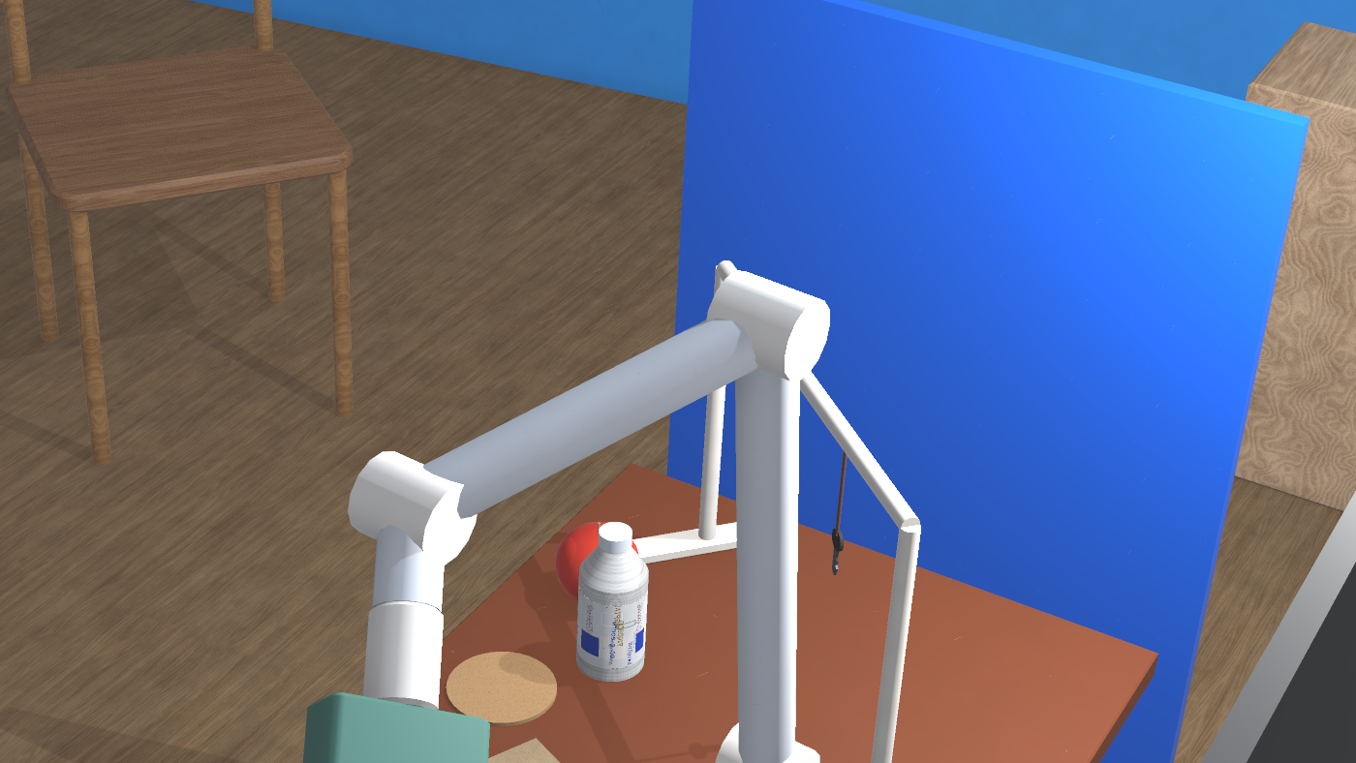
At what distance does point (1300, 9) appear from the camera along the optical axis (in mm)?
4157

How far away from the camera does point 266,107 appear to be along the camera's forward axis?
11.709 ft

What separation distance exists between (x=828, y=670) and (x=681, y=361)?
71.4 centimetres

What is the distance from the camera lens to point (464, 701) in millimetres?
2118

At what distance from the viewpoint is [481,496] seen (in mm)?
1530

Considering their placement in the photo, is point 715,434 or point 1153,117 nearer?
point 1153,117

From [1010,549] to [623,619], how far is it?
1.558ft

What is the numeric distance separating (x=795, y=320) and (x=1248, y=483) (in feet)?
7.492

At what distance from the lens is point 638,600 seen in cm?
212.0

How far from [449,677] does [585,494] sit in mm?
1412

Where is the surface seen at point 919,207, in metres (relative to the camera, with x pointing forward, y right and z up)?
(2.261, 0.231, 0.166)

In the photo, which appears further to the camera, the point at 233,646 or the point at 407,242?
the point at 407,242

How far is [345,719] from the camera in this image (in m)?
1.441

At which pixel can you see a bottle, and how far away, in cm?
(612, 607), 211.1 cm

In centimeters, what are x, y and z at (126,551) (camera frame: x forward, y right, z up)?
(337.9, -78.9, -24.3)

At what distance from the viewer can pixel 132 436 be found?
362.5 cm

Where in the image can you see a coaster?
(502, 687)

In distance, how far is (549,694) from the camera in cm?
213.1

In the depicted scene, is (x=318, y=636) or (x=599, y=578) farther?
(x=318, y=636)
